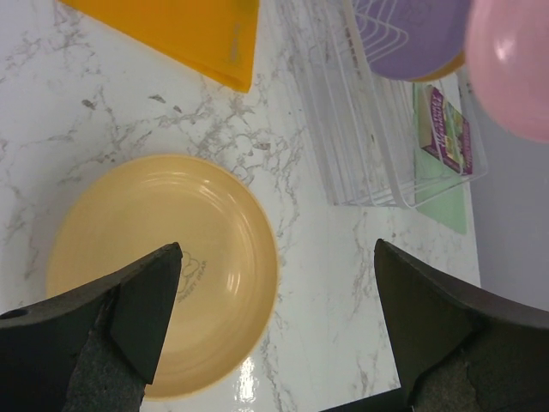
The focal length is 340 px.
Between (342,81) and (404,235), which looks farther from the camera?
(404,235)

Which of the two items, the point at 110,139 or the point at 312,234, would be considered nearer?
the point at 110,139

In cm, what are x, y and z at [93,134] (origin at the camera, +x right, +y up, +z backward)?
(-15.4, 6.0, -27.6)

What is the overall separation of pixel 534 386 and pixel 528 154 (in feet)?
3.026

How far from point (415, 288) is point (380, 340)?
0.428 meters

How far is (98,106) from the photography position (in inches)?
11.10

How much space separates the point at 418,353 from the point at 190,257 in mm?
241

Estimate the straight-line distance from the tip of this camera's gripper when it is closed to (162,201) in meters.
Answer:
0.180

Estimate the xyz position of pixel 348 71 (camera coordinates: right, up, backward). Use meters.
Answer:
(0.112, 0.220, -0.543)

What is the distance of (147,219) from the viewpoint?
28.7 cm

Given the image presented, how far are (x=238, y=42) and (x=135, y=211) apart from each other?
0.222 meters

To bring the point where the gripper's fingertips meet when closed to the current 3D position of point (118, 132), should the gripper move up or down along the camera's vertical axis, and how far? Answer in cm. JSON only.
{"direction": "up", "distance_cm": 8.3}

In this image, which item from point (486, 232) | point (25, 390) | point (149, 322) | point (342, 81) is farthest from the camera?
point (486, 232)

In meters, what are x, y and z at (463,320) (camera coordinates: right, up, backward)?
(0.042, -0.026, -0.075)

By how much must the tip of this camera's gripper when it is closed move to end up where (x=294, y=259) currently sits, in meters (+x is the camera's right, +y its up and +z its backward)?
(0.020, -0.044, -0.250)

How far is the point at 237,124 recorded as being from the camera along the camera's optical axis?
1.234 ft

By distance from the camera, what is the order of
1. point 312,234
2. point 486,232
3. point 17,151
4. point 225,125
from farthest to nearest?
1. point 486,232
2. point 312,234
3. point 225,125
4. point 17,151

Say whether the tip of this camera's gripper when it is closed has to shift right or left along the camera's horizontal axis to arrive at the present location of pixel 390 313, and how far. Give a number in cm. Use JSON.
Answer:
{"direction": "right", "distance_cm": 4.3}

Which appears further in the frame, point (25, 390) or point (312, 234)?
point (312, 234)

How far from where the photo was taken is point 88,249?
25.2cm

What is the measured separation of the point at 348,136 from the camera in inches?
20.12

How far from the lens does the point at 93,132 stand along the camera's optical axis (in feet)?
0.907

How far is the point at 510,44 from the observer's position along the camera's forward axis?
263mm

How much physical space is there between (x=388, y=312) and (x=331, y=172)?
354mm

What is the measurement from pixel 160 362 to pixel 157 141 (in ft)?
0.635

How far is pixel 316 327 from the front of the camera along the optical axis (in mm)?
405

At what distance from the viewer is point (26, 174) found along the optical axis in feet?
0.793
